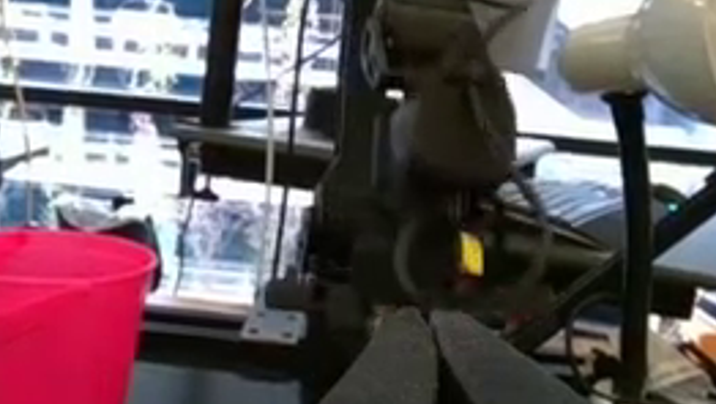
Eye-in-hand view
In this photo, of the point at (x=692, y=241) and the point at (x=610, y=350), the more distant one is the point at (x=692, y=241).
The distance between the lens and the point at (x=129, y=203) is 3.4 meters.
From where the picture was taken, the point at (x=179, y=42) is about 3.4 meters away.
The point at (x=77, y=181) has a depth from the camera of 3.4 meters.
